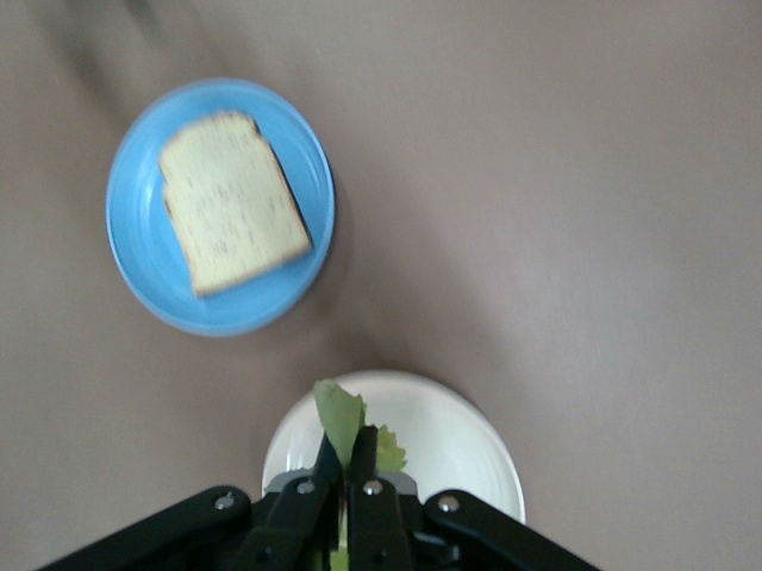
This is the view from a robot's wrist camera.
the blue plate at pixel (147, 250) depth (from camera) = 37.7 cm
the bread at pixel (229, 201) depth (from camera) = 35.6 cm
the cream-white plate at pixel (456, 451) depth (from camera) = 34.3 cm
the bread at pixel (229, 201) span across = 9.7 cm
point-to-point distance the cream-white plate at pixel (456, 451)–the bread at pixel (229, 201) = 25.7 cm
